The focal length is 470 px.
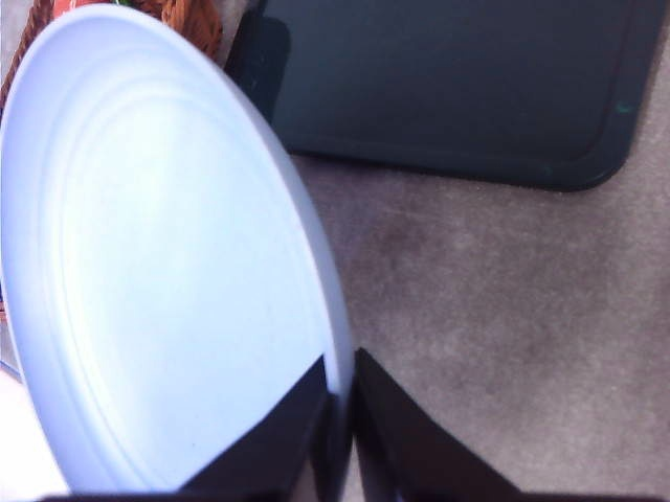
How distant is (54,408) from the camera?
0.21 metres

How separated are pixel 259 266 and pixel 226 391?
4.9 centimetres

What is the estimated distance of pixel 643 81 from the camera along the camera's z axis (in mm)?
213

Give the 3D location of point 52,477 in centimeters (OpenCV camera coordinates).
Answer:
(-21.3, 16.7, 34.6)

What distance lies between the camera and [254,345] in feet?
0.47

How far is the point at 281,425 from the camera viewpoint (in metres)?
0.08

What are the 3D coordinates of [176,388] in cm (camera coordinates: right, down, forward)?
(-6.3, 5.2, 17.9)

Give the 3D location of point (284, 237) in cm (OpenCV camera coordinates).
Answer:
(-1.6, -0.3, 12.6)

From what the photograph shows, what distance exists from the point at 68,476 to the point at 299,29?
287 millimetres

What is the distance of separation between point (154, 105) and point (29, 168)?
0.270 ft

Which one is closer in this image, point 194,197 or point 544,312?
point 194,197

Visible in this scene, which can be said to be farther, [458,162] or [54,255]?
[458,162]

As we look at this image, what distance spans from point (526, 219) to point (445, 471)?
0.590ft

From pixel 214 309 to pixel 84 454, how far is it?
0.10 metres

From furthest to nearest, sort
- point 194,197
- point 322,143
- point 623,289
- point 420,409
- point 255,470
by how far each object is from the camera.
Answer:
point 322,143 → point 623,289 → point 194,197 → point 420,409 → point 255,470

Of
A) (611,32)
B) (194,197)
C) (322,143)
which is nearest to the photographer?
(194,197)

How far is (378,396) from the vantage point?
3.72 inches

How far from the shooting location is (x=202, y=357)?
0.543 ft

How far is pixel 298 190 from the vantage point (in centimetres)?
9.4

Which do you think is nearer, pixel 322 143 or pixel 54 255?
pixel 54 255

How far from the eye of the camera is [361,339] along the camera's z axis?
253 millimetres

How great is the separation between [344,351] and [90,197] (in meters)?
0.15

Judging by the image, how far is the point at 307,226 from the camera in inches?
3.62
